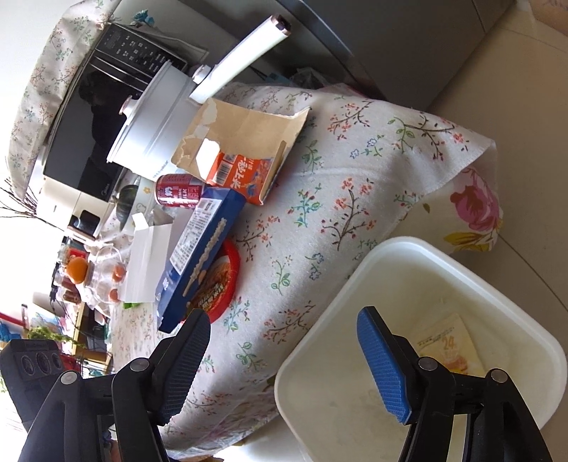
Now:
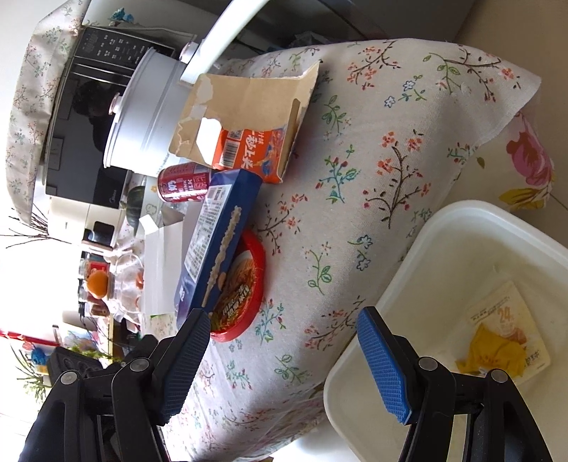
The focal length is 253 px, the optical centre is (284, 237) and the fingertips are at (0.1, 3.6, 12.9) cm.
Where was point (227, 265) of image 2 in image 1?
[208, 265]
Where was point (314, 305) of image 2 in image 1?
[274, 303]
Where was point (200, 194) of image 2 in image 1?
[192, 203]
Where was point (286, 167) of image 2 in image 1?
[267, 193]
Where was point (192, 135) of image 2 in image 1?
[193, 151]
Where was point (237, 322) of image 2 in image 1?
[209, 313]
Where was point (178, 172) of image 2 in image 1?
[175, 181]
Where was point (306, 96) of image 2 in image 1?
[292, 138]
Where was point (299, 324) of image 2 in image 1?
[260, 317]
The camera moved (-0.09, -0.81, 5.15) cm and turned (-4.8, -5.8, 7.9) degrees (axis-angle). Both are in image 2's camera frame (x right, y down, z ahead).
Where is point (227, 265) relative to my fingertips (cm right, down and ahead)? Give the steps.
Match in image 1: (208, 265)
Lens distortion: too large to triangulate
Depth: about 23.4 cm
Right of the camera = (x - centre x) * depth / focal length = (227 - 284) * 23.4 / 253 = -5.3 cm
Down from the camera = (y - centre y) * depth / focal length = (265 - 237) * 23.4 / 253 = 2.6 cm
From the fingertips = (right, down, depth) - fingertips = (-5.3, 2.6, 23.4) - (0.1, 3.6, 12.9) = (-5.4, -1.0, 10.5) cm
Between the fingers? no
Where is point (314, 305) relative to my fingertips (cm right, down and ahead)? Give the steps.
Match in image 1: (274, 303)
Lens distortion: small
With the camera's turn undone = (274, 303) rotated by (4.8, 5.8, -7.9) degrees = (307, 280)
Shift in y = 280 - 305 = -25 px
Pixels from centre = 280 - 237 = 43 px
Depth = (focal length * move down - pixels from centre * move ahead) / shift = (253 * (-0.81) - 43 * 5.15) / (-25) = (-204.93 - 221.45) / (-25) = -426.38 / (-25) = 17.1 cm
Right of the camera: about 2.1 cm
Down from the camera: about 4.7 cm
From the fingertips = (right, down, depth) - fingertips = (2.1, 4.7, 17.1) - (0.1, 3.6, 12.9) = (2.0, 1.1, 4.2) cm
Between the fingers? no
